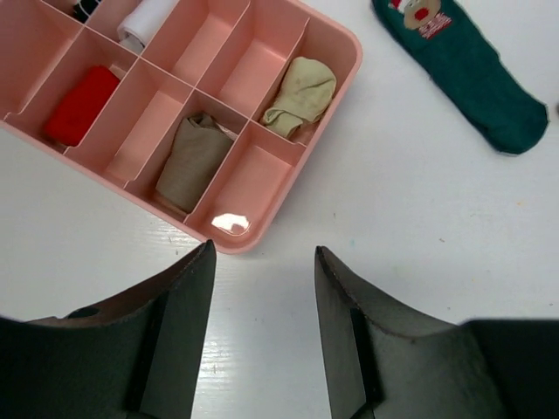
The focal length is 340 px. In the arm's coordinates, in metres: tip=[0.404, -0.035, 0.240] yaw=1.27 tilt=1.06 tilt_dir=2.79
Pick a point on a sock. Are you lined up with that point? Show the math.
Sock: at (435, 30)
Spot straight below the gripper: (254, 263)
Error right in the picture ≈ 0.208 m
Error up in the picture ≈ 0.276 m
Picture right, in the arm's axes = (cos(yaw), sin(yaw)) = (cos(1.27), sin(1.27)) = (0.296, 0.955)
Picture up, in the arm's axes = (-sin(yaw), cos(yaw)) = (-0.955, 0.296)
Move = error right × picture right + error up × picture up = 0.208 × (0.296, 0.955) + 0.276 × (-0.955, 0.296) = (-0.202, 0.280) m
New position = tip + move = (0.404, -0.035) + (-0.202, 0.280) = (0.202, 0.245) m
Length of the move = √((-0.202)² + 0.280²) = 0.345 m
Lined up (within 0.02 m)? 0.345 ≥ 0.02, so no
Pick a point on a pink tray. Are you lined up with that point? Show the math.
Pink tray: at (218, 58)
Spot straight below the gripper: (254, 263)
Error right in the picture ≈ -0.041 m
Error up in the picture ≈ 0.193 m
Picture right, in the arm's axes = (cos(yaw), sin(yaw)) = (cos(1.27), sin(1.27)) = (0.296, 0.955)
Picture up, in the arm's axes = (-sin(yaw), cos(yaw)) = (-0.955, 0.296)
Move = error right × picture right + error up × picture up = -0.041 × (0.296, 0.955) + 0.193 × (-0.955, 0.296) = (-0.196, 0.018) m
New position = tip + move = (0.404, -0.035) + (-0.196, 0.018) = (0.208, -0.017) m
Length of the move = √((-0.196)² + 0.018²) = 0.197 m
Lined up (within 0.02 m)? 0.197 ≥ 0.02, so no
